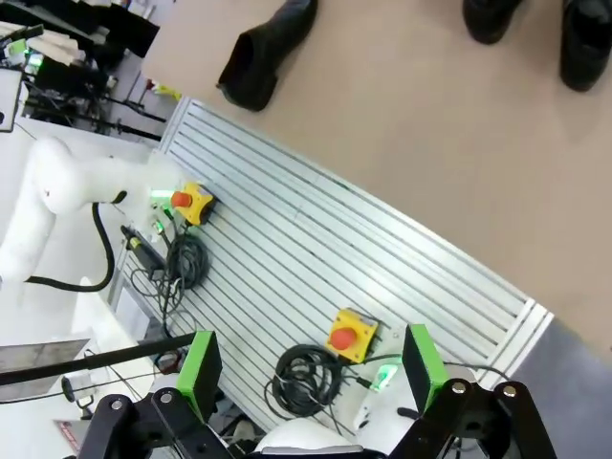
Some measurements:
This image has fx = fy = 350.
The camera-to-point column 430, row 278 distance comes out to 0.597m.
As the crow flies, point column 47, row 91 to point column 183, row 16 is 2.741m.
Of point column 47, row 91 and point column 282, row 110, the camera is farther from point column 47, row 91.
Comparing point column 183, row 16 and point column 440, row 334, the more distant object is point column 183, row 16.
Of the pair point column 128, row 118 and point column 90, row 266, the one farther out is point column 128, row 118.
